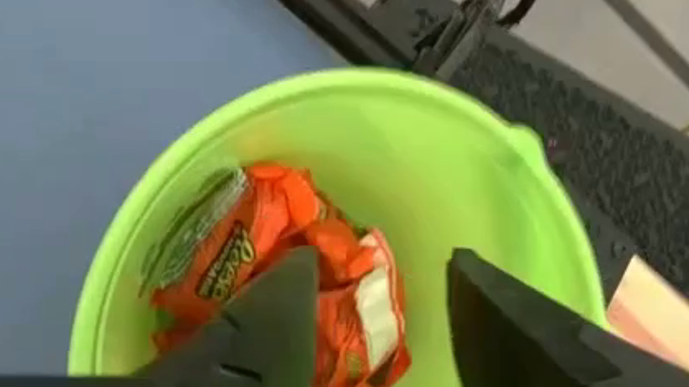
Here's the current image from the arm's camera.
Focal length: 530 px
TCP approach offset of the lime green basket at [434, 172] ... 77 mm.
